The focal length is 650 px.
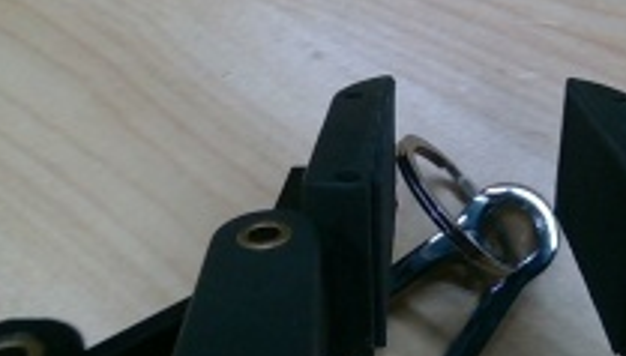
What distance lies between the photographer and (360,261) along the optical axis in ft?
0.25

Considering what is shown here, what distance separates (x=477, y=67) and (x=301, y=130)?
4.0 centimetres

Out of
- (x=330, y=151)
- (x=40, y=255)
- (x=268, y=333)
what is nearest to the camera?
(x=268, y=333)

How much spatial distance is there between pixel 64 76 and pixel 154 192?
0.113 ft

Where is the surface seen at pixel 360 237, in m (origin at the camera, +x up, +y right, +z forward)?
(-0.007, 0.006, 0.075)

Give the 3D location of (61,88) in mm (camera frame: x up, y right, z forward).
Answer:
(19, -51, 144)

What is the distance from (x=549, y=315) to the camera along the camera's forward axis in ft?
0.38

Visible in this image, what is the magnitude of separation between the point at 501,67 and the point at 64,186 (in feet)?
0.30

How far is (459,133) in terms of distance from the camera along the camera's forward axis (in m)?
0.13

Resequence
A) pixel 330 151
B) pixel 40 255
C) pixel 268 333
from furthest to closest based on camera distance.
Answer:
pixel 40 255 > pixel 330 151 > pixel 268 333

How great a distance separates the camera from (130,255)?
0.422 feet

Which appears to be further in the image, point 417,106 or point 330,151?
point 417,106

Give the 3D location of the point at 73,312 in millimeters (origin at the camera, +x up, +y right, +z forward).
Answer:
(-23, -41, 126)

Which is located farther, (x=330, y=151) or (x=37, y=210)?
(x=37, y=210)

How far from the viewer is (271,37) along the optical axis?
0.14m

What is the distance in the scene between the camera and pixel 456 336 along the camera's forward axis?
115 millimetres

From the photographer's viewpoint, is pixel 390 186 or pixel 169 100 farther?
pixel 169 100

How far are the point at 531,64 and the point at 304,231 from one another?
0.09 metres

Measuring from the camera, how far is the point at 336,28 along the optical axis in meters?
0.14

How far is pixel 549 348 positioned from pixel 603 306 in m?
0.04

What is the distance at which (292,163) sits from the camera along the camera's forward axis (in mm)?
132

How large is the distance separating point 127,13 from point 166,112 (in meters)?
0.03

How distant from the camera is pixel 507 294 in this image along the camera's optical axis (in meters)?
0.12
